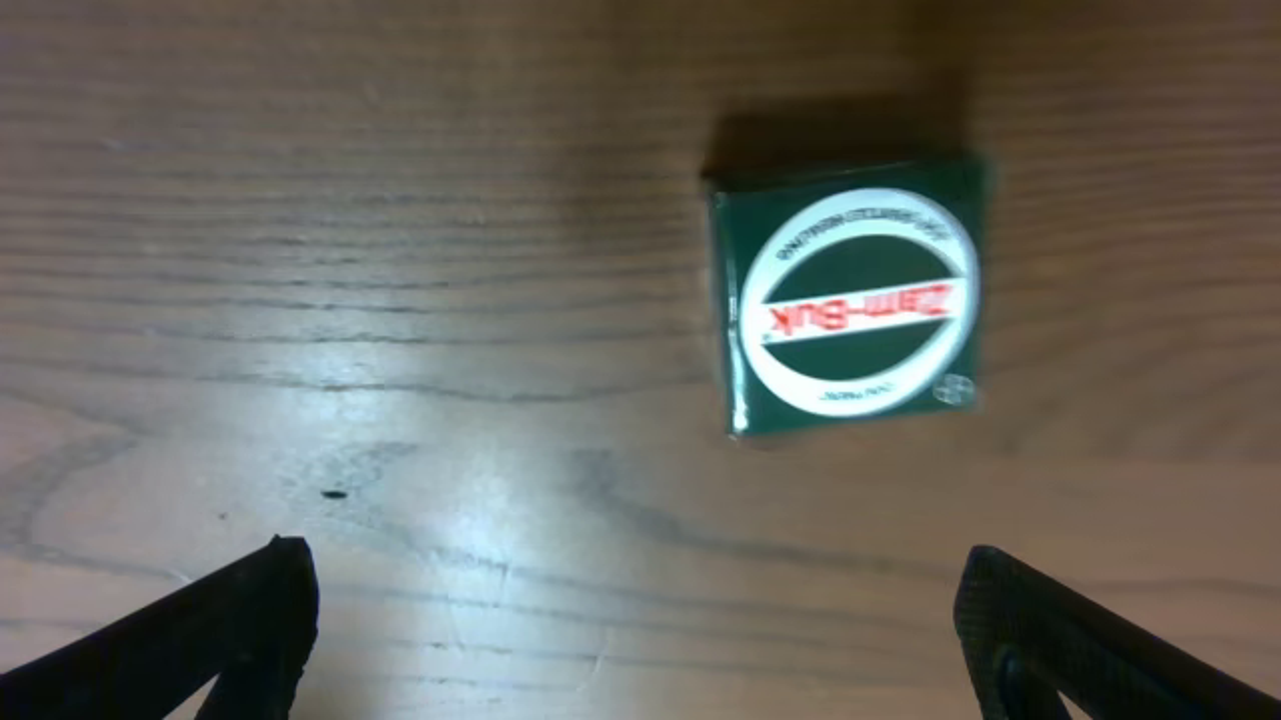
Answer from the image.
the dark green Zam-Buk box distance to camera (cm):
15
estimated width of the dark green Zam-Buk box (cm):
6
